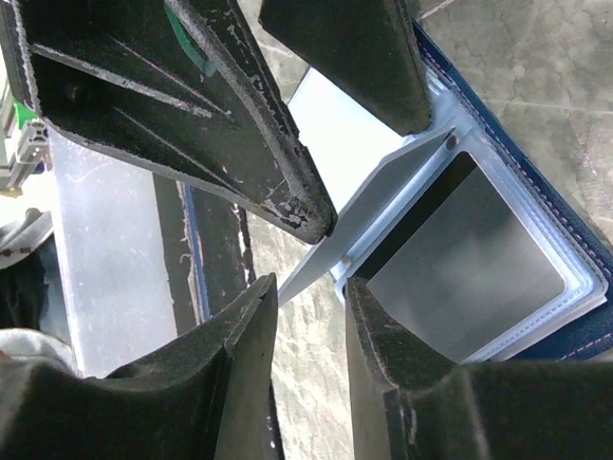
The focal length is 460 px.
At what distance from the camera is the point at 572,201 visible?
13.2 centimetres

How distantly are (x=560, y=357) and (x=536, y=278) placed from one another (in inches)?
0.99

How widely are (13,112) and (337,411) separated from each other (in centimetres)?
83.3

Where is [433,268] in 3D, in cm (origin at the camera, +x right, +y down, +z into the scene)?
(4.7, 1.4, 16.6)

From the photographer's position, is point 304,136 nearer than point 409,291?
No

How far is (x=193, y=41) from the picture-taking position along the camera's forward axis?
0.101 metres

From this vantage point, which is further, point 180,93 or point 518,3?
point 518,3

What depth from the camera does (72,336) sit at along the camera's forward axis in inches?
27.42

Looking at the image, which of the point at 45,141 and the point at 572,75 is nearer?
the point at 572,75

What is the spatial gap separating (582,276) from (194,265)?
0.840ft

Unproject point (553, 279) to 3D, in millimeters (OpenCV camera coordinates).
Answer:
(73, 15, 132)

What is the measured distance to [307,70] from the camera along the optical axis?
8.39 inches

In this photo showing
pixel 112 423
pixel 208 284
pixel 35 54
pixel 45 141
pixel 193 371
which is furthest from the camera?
pixel 45 141

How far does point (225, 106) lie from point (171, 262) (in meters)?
0.272

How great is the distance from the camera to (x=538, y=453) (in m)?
0.028

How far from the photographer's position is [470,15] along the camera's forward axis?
15.1 cm

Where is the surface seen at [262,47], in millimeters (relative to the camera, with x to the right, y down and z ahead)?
(-23, -96, 242)

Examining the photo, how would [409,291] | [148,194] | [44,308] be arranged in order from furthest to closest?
[44,308] > [148,194] > [409,291]

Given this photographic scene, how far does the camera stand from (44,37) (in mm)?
108

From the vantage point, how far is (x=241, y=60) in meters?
0.099

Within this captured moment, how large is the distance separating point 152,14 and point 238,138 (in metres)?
0.033

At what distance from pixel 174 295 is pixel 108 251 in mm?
178

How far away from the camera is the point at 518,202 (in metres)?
0.139
